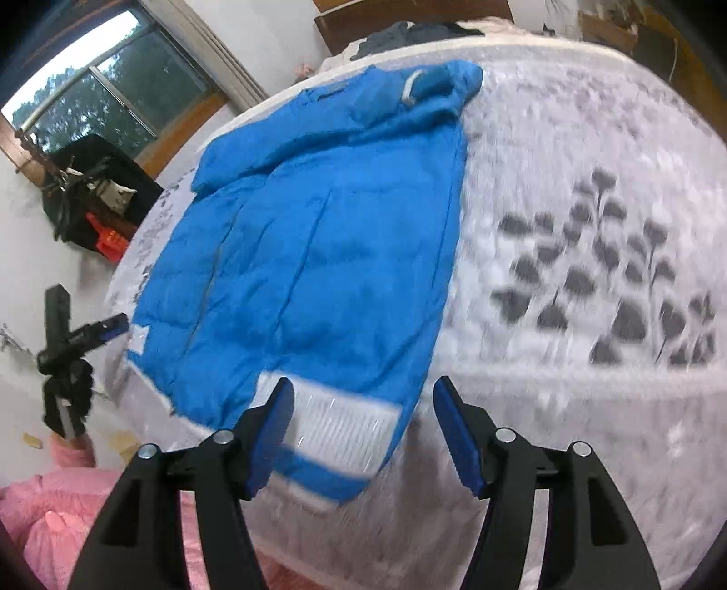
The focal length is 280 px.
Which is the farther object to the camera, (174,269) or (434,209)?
(174,269)

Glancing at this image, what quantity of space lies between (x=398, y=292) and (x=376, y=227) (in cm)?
5.4

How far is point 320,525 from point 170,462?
0.373 ft

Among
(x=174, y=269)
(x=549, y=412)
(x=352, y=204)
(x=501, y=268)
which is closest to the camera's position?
(x=549, y=412)

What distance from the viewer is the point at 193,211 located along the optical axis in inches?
14.66

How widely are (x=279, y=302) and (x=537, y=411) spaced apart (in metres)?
0.180

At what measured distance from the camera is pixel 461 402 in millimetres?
93

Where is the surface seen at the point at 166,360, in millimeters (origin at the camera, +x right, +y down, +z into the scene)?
(-220, 55, 249)

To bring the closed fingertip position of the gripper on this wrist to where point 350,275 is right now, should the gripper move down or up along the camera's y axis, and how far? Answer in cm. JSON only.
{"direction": "up", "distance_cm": 5.9}

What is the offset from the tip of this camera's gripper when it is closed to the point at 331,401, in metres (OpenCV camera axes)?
(-0.021, 0.017, 0.030)

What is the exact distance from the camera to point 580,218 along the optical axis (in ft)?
0.474

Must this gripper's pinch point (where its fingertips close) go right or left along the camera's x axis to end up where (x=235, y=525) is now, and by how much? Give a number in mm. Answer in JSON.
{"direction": "left", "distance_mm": 30}

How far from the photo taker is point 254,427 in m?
0.082

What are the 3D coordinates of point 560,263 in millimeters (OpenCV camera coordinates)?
(123, -30, 142)

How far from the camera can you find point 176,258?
32.5 centimetres

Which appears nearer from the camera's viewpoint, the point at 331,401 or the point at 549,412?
the point at 549,412

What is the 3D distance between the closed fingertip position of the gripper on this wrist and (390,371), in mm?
26

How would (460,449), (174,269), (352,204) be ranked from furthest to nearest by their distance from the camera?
(174,269), (352,204), (460,449)

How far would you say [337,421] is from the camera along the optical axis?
154mm

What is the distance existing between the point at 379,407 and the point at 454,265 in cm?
10.0

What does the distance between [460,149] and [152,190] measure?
1.538 meters

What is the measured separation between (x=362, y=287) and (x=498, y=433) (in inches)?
4.65

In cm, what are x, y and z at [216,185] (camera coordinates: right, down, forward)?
(-23.5, -20.0, 36.5)

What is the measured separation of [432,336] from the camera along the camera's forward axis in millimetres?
152

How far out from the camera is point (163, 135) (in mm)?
1247

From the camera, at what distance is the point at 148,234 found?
567 mm

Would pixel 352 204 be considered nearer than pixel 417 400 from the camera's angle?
No
